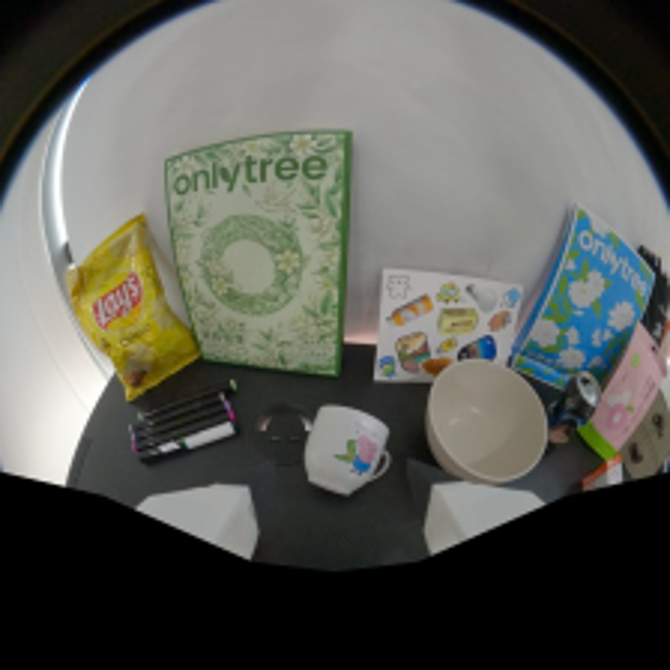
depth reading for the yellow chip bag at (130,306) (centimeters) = 26.0
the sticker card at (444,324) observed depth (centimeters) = 31.1
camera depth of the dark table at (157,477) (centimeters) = 22.3
